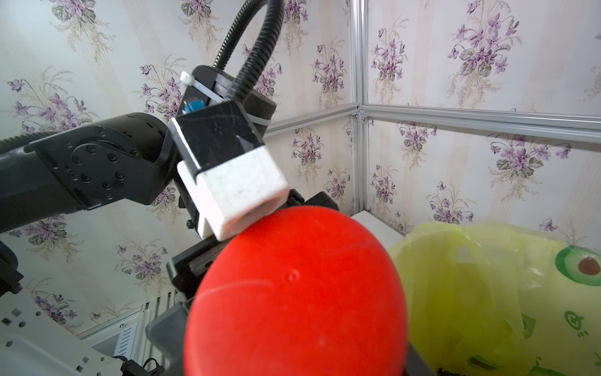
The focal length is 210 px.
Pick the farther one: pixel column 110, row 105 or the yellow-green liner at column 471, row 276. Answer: pixel column 110, row 105
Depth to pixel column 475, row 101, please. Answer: 467 mm
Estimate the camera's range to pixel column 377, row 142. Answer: 738 mm
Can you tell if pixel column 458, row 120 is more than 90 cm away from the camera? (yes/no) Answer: no
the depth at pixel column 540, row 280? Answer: 253 mm
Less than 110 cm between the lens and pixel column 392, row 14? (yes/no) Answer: yes
